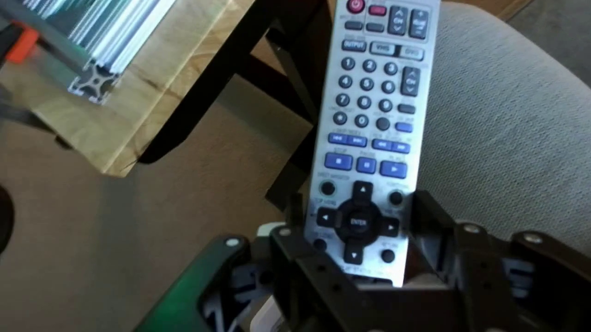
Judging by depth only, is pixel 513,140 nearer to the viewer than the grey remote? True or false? False
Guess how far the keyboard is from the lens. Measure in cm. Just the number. Can't see any keyboard
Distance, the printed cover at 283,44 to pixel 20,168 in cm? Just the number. Not in the image
